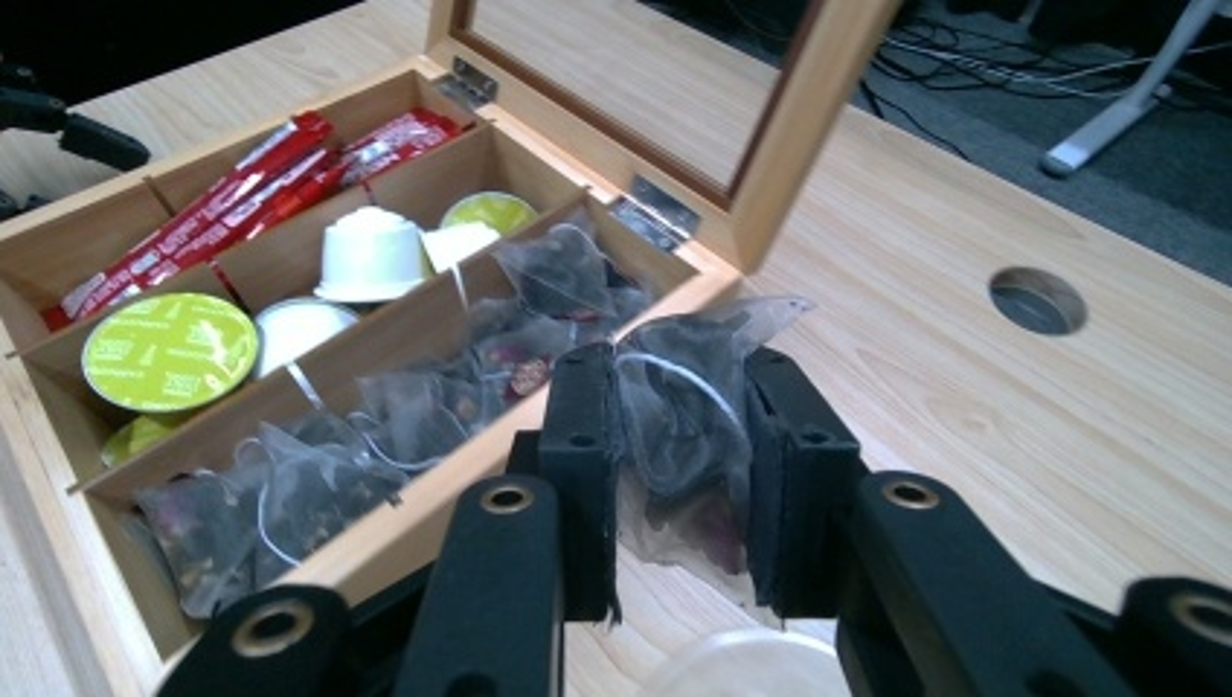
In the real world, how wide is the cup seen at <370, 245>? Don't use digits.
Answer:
Four centimetres.
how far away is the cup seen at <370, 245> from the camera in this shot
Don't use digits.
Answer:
Twenty-six centimetres.
